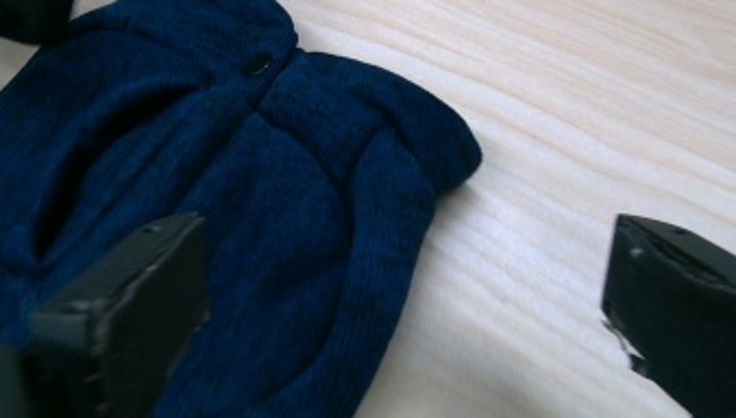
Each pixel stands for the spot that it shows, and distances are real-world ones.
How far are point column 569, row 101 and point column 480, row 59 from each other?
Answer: 1.5 in
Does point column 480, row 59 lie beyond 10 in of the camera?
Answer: no
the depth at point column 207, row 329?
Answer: 5.0 in
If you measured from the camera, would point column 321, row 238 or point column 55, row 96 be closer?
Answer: point column 321, row 238
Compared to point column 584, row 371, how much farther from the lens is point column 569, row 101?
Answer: 1.4 in
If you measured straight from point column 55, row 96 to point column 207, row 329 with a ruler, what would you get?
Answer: 4.7 in
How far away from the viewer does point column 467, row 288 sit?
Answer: 6.0 in
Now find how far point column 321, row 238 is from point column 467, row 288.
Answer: 2.0 in
